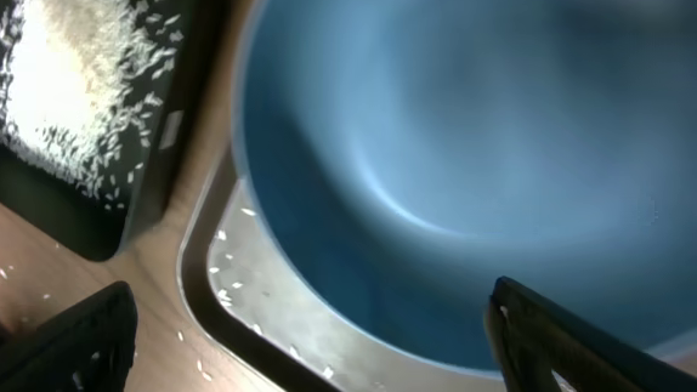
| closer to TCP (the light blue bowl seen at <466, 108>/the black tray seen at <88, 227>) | The light blue bowl |
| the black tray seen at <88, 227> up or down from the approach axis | Down |
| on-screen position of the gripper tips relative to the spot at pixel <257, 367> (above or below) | Above |
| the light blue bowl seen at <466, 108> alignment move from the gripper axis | Right: 7.7 cm / up: 2.0 cm |
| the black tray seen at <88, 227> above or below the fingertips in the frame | Above |
